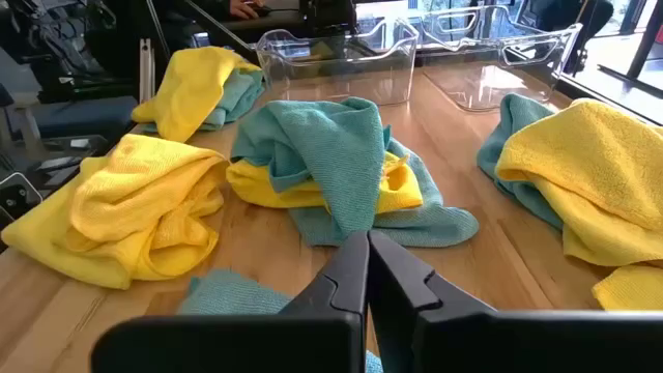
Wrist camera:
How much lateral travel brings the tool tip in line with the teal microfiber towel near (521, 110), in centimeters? right by 19 centimeters
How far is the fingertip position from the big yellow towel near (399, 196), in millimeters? approx. 177 millimeters
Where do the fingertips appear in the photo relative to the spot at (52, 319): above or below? above
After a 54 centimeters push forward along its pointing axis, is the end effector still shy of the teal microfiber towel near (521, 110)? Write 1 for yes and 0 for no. 0
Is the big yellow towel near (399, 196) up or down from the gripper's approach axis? down
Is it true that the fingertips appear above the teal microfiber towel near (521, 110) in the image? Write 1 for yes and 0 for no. 0
